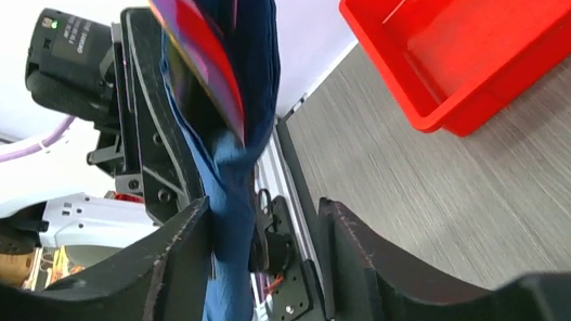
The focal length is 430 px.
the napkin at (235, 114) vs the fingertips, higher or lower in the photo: higher
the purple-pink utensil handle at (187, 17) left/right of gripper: left
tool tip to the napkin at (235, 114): 2 inches
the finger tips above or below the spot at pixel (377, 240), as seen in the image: above
